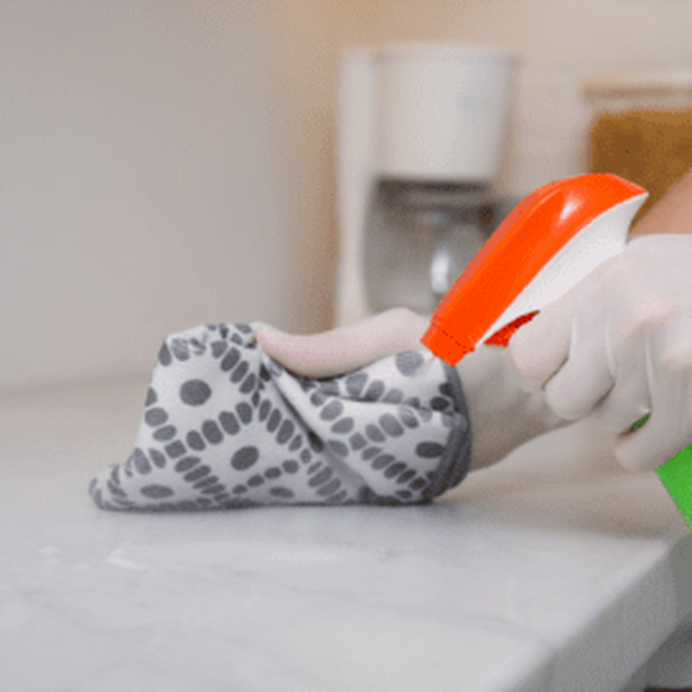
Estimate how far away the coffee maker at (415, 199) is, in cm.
130.3
